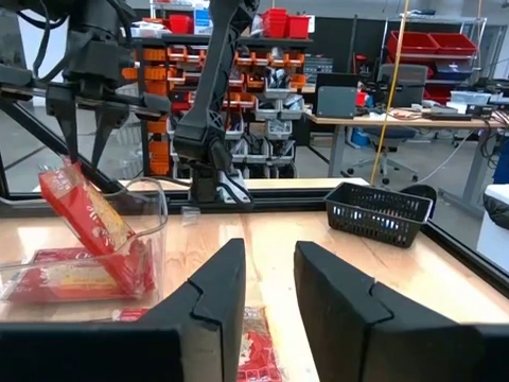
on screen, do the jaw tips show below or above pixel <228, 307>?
The jaw tips appear above pixel <228, 307> in the image.
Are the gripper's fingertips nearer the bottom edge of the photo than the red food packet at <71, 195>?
Yes.
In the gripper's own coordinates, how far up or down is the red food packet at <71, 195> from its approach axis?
You'd move 2.9 inches down.
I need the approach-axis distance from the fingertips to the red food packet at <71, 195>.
About 9.4 inches, forward only.
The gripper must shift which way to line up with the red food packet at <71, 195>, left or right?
The red food packet at <71, 195>? left.
